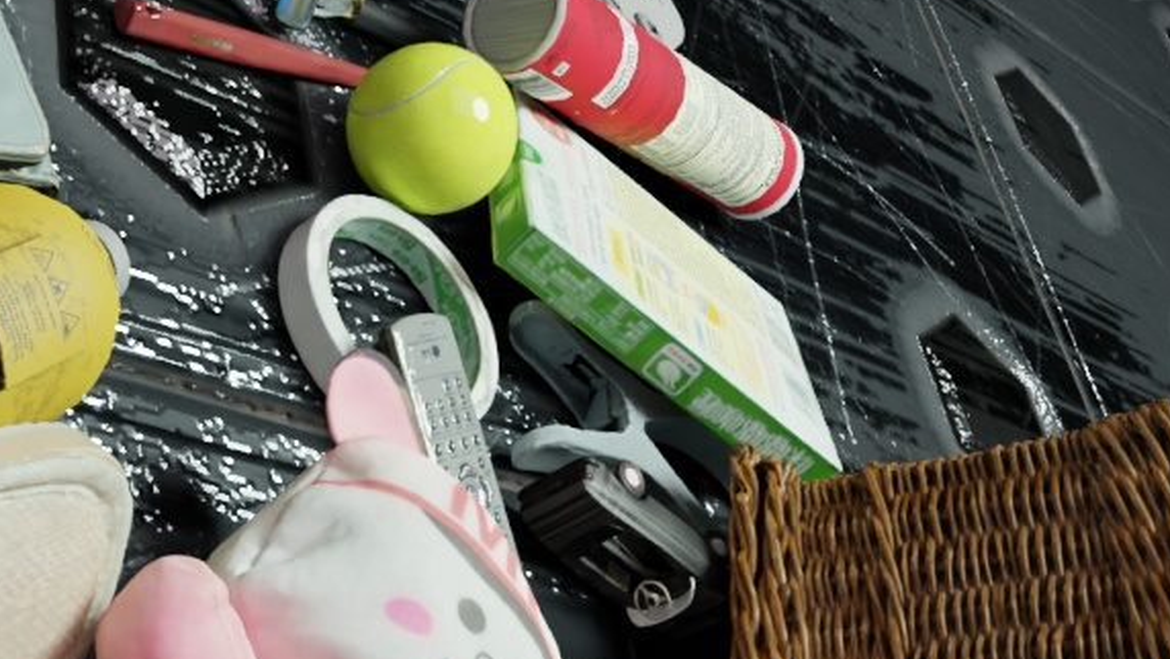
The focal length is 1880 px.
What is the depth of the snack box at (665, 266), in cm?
77.4
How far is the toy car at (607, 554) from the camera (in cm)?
67.9
